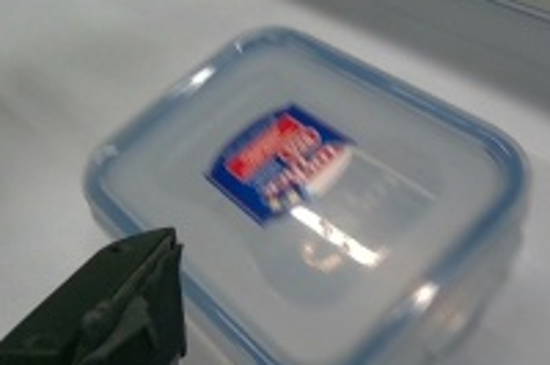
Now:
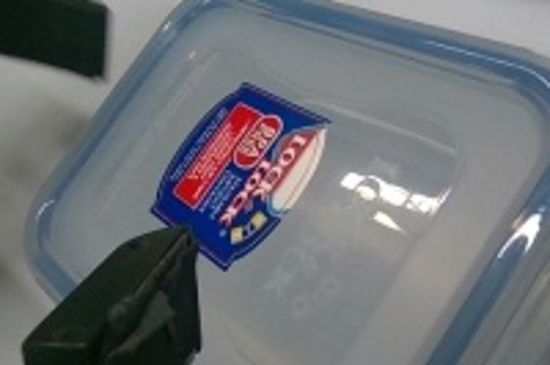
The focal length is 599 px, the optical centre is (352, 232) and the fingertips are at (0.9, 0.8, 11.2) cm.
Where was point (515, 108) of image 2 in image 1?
[481, 161]
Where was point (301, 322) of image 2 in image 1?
[312, 268]
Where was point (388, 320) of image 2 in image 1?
[373, 279]
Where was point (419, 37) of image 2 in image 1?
[422, 100]
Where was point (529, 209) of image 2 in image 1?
[480, 226]
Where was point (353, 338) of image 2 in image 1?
[349, 284]
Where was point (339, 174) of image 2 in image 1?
[356, 179]
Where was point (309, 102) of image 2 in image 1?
[340, 126]
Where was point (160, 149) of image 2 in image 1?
[217, 134]
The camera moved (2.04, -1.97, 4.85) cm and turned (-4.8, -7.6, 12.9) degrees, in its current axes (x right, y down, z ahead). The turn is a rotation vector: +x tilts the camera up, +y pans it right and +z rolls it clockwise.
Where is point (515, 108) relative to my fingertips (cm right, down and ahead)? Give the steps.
Same point in image 1: (481, 161)
Lens distortion: small
Without the rotation = (481, 161) rotated by (4.8, 7.6, -12.9) degrees = (543, 68)
Shift in y = 68 - 108 = -40 px
Pixels from centre = 68 - 232 = -164 px
Depth = (focal length * move down - pixels from centre * move ahead) / shift = (599 * (-1.97) - (-164) * 4.85) / (-40) = (-1180.03 - (-795.4)) / (-40) = -384.63 / (-40) = 9.6 cm
Right of the camera = (x - centre x) * depth / focal length = (515 - 352) * 9.6 / 599 = 2.6 cm
Down from the camera = (y - centre y) * depth / focal length = (108 - 232) * 9.6 / 599 = -2.0 cm
Offset = (right, down, depth) - fingertips = (2.6, -2.0, 9.6) - (0.9, 0.8, 11.2) = (1.7, -2.8, -1.6) cm
Would the fingertips close on that exact spot? no
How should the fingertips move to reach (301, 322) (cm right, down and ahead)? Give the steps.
Same point in image 1: (312, 268)
Lens distortion: small
Without the rotation = (312, 268) rotated by (4.8, 7.6, -12.9) degrees = (394, 217)
Shift in y = 217 - 322 = -105 px
Pixels from centre = 217 - 232 = -15 px
Depth = (focal length * move down - pixels from centre * move ahead) / shift = (599 * (-1.97) - (-15) * 4.85) / (-105) = (-1180.03 - (-72.75)) / (-105) = -1107.28 / (-105) = 10.5 cm
Right of the camera = (x - centre x) * depth / focal length = (301 - 352) * 10.5 / 599 = -0.9 cm
Down from the camera = (y - centre y) * depth / focal length = (322 - 232) * 10.5 / 599 = 1.6 cm
Offset = (right, down, depth) - fingertips = (-0.9, 1.6, 10.5) - (0.9, 0.8, 11.2) = (-1.8, 0.8, -0.7) cm
Would the fingertips close on that exact spot? yes
